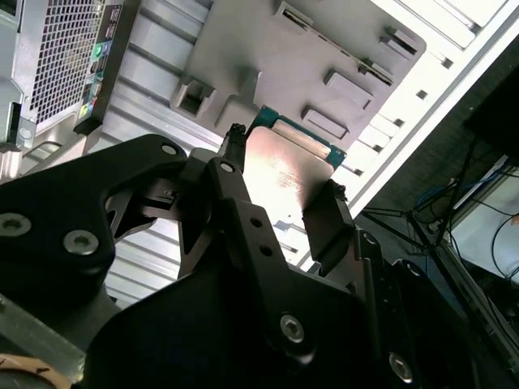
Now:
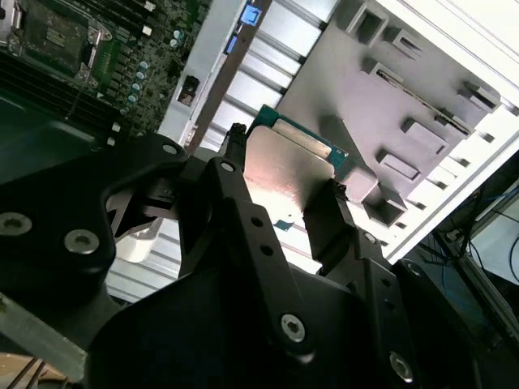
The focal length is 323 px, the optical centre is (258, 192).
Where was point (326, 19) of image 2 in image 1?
out of view
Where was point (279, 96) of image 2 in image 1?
[190, 46]
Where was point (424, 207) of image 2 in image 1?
[361, 172]
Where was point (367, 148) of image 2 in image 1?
[291, 105]
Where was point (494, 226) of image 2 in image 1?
[474, 216]
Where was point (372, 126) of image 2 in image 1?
[293, 79]
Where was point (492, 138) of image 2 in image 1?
[425, 94]
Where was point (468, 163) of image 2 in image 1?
[402, 122]
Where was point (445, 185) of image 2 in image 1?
[381, 148]
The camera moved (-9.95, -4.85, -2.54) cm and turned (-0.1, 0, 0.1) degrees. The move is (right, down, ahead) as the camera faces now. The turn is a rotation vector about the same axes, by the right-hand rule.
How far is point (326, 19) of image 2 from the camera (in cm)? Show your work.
In image 1: out of view, so can't triangulate
Estimated depth ≈ 33.5 cm
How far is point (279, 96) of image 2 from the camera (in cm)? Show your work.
In image 1: (190, 46)
Lens distortion: small
Corrected for the turn = (190, 46) rotated by (0.1, 0, -0.1) degrees = (190, 45)
Parallax in x = 190 − 279 = -89 px
Pixels from centre = 190 − 258 = -68 px
Depth = (focal length × move right − pixels from centre × move ahead) ÷ parallax = (323 × (-9.95) − (-68) × (-2.54)) ÷ (-89) = (-3213.85 − 172.72) ÷ (-89) = -3386.57 ÷ (-89) = 38.1 cm
